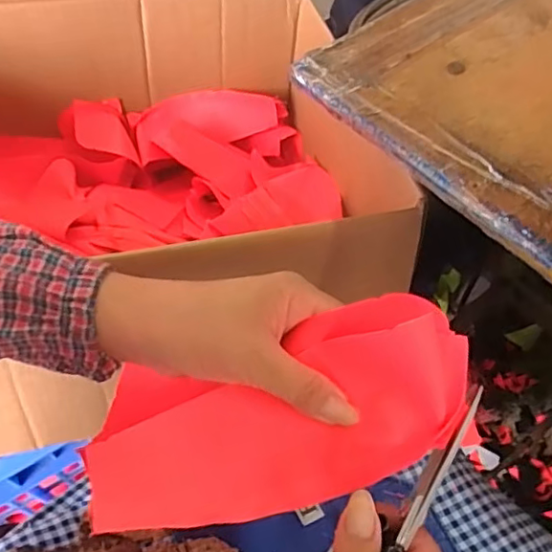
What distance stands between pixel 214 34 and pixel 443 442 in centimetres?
59.5

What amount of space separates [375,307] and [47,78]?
0.59 metres

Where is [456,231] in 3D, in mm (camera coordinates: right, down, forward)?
(305, -74, 981)

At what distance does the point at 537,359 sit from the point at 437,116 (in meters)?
0.81

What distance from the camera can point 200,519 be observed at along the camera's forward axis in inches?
11.50

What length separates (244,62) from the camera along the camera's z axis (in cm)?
74.6

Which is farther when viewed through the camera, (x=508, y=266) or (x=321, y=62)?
(x=508, y=266)

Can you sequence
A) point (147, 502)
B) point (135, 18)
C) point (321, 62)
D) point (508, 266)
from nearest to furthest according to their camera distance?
point (147, 502) → point (321, 62) → point (135, 18) → point (508, 266)

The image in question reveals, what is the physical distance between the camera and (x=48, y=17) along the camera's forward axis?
66.1 centimetres

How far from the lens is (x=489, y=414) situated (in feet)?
3.36

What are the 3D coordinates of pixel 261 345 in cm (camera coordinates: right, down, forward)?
(-0.7, 3.5, 28.9)

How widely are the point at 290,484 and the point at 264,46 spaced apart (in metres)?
0.59

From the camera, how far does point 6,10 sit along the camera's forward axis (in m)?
0.64

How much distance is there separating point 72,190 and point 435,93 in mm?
459

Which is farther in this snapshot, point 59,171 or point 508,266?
point 508,266

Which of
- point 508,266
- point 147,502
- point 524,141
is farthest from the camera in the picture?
point 508,266

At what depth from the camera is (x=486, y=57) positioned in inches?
17.83

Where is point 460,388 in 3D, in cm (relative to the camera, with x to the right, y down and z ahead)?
(9.3, 5.7, 29.1)

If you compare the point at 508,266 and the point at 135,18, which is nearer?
the point at 135,18

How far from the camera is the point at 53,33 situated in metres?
0.68

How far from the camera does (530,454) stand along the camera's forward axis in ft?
3.37

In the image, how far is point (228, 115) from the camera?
0.76 metres

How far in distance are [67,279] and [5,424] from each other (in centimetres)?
23.3
